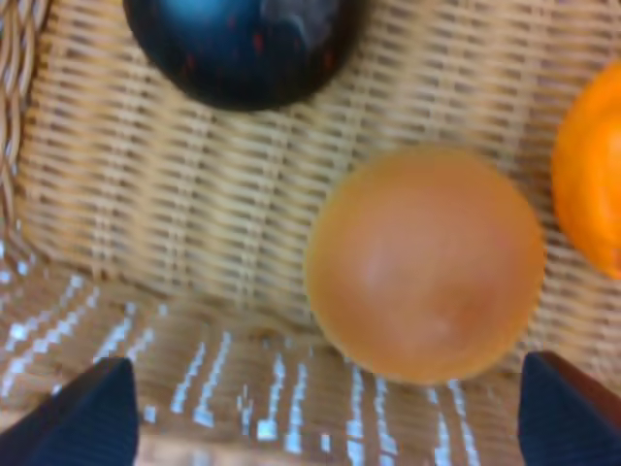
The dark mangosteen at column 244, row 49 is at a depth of 5.4 inches.
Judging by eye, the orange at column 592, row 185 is 5.8 inches from the camera.
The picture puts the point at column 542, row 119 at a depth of 7.4 inches.
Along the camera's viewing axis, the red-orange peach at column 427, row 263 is 5.8 inches out.
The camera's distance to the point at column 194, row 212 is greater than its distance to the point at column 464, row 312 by 1.9 inches.
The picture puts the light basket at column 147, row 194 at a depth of 7.7 inches.
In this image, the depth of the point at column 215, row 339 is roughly 7.3 inches.
